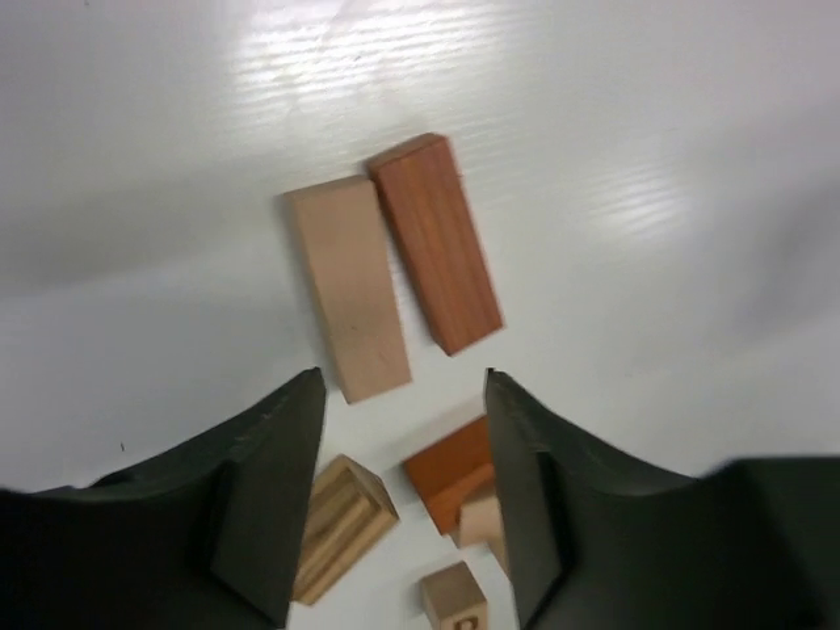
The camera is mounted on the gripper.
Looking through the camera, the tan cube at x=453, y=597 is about 0.292 meters away.
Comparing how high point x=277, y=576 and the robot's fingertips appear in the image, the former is lower.
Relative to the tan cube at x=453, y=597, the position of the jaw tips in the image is higher.
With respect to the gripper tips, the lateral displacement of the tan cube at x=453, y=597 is 0.023 meters to the right.
